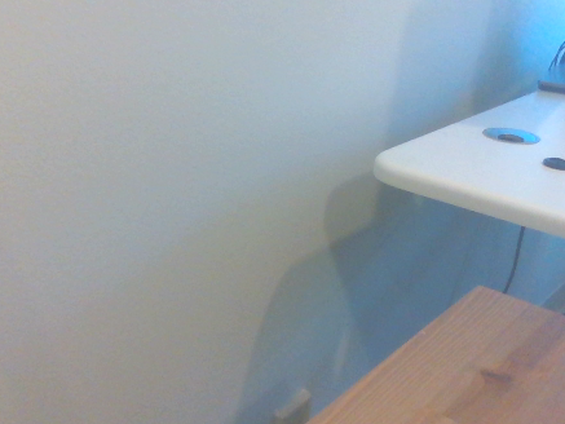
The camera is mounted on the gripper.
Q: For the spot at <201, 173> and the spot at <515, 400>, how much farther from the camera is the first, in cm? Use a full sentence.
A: Along the optical axis, the spot at <201, 173> is offset behind the spot at <515, 400> by 25 centimeters.
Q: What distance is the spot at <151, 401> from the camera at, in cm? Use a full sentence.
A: The spot at <151, 401> lies at roughly 80 centimeters from the camera.
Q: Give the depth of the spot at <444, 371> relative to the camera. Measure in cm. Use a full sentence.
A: From the lens, the spot at <444, 371> is about 52 centimeters away.
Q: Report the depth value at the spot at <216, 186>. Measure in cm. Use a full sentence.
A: Looking through the camera, the spot at <216, 186> is about 77 centimeters away.
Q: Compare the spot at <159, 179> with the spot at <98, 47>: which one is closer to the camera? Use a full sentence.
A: Of the spot at <159, 179> and the spot at <98, 47>, the camera is closer to the spot at <98, 47>.
